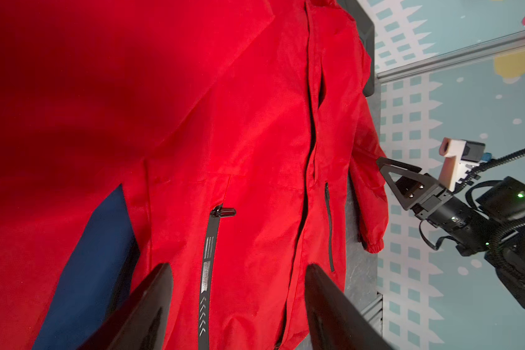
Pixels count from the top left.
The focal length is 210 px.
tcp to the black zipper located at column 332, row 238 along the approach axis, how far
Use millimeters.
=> Approximately 263 mm.
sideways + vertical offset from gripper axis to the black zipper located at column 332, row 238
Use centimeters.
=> 20.4 cm right, 25.5 cm down.
